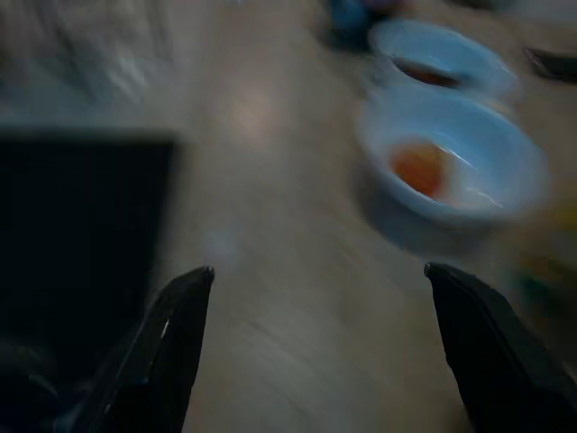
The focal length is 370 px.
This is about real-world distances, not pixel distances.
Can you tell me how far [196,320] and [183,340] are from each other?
1.2cm

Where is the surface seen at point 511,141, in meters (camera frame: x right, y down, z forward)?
(0.195, -0.062, 0.319)

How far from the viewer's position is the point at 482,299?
0.08m

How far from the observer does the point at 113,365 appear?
0.07m

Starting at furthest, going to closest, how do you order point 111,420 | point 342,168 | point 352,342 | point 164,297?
point 342,168
point 352,342
point 164,297
point 111,420

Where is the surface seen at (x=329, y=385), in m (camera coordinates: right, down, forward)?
(0.027, 0.116, 0.243)

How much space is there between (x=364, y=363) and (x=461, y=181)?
7.32 inches

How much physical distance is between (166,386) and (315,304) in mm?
214

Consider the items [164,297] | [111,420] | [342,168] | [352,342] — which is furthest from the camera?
[342,168]

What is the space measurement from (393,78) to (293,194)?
0.19m

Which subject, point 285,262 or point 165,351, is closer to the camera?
point 165,351

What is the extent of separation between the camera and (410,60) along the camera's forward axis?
452 mm

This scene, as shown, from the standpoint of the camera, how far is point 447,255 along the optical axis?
30.5 centimetres

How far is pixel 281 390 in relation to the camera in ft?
0.78

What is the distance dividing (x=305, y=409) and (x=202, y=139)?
0.27 meters

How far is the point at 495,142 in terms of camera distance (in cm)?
32.9

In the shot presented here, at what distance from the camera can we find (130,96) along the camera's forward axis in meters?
0.41

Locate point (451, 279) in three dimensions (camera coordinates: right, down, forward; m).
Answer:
(0.041, 0.017, 0.092)

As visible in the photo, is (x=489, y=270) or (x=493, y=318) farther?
(x=489, y=270)

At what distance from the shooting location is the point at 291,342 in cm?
25.8

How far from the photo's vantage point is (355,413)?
234 mm
